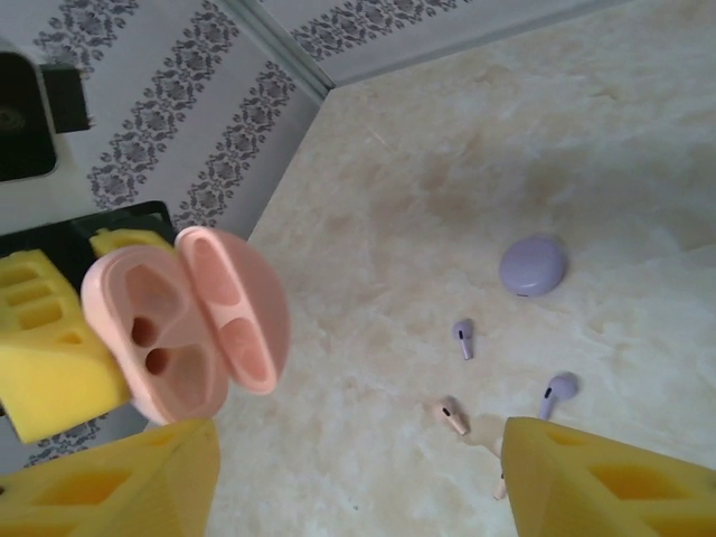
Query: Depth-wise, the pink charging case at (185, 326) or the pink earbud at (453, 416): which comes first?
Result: The pink charging case.
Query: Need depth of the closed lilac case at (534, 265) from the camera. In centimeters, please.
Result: Roughly 33.4 cm.
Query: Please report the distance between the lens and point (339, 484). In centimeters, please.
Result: Roughly 38.5 cm.
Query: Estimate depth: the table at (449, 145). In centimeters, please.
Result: Roughly 50.0 cm.
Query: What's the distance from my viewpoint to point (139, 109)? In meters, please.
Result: Roughly 0.671 m.
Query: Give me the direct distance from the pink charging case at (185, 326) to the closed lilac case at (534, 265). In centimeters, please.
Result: Roughly 28.5 cm.
